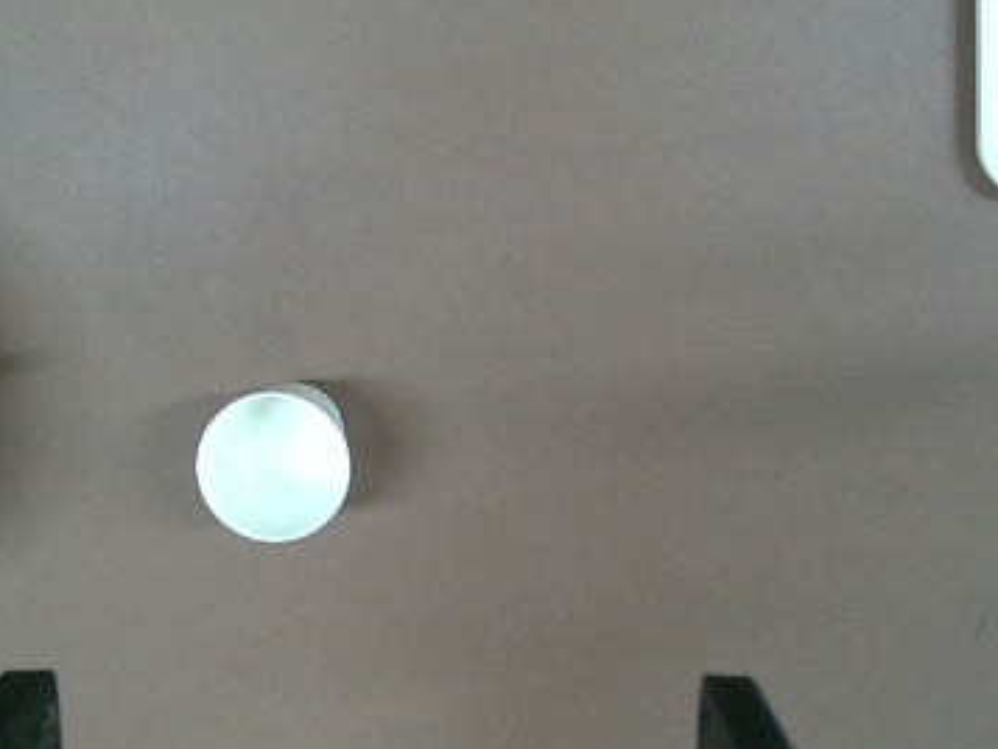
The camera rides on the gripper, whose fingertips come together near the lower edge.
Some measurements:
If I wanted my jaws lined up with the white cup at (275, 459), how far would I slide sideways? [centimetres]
Measured sideways from the fingers, the position of the white cup at (275, 459) is 7.7cm left.

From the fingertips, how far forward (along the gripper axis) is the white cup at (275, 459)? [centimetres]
Moving straight along its axis, the tool tip reaches the level of the white cup at (275, 459) after 38.2cm.

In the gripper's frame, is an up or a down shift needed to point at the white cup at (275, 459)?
For pointing at the white cup at (275, 459), the required vertical shift in the gripper frame is down.

